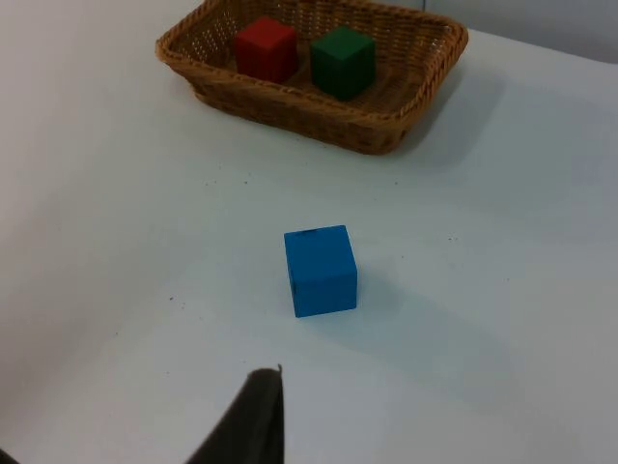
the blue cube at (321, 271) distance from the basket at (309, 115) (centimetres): 20.2
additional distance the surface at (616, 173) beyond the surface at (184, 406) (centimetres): 13.3
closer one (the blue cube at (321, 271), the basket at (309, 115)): blue cube
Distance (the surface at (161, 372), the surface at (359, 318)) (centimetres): 15.6
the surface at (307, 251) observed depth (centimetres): 44.8
